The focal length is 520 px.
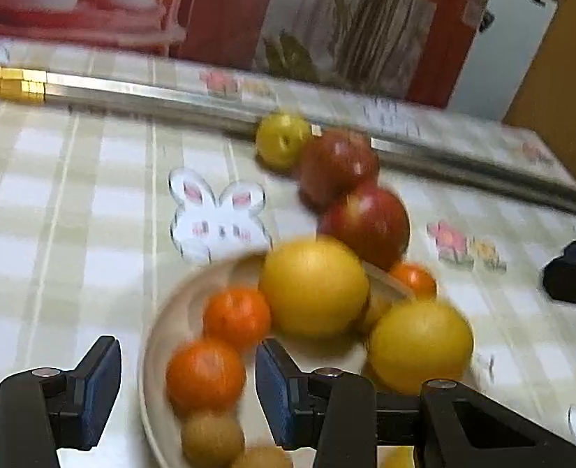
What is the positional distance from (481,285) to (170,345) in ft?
0.893

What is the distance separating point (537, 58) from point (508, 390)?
0.608 m

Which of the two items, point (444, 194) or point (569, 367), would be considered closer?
point (569, 367)

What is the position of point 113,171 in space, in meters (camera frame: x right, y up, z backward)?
(-0.128, 0.046, -0.368)

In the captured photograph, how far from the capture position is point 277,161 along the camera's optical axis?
424 mm

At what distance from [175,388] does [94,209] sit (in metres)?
0.157

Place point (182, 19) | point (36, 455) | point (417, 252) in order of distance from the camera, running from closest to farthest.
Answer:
1. point (36, 455)
2. point (417, 252)
3. point (182, 19)

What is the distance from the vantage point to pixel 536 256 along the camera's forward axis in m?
0.481

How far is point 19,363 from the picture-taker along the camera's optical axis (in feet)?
0.760

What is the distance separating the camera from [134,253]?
316 mm

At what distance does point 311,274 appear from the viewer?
11.02 inches

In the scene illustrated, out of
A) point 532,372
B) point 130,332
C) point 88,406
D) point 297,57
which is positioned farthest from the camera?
point 297,57

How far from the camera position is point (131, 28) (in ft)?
2.263

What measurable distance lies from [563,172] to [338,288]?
0.572 m

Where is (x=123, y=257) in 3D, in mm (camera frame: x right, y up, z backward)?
(-100, -15, -310)

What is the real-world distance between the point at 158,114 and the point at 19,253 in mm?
195

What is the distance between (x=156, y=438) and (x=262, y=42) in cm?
68.2

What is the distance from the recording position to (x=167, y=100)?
1.406ft

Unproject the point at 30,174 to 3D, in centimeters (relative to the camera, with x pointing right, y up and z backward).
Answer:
(-18.0, 4.2, -33.5)

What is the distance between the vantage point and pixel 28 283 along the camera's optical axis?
0.885 feet

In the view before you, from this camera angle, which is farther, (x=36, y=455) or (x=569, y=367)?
(x=569, y=367)

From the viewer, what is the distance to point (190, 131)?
440 mm

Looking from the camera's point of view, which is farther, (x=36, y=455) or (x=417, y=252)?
(x=417, y=252)
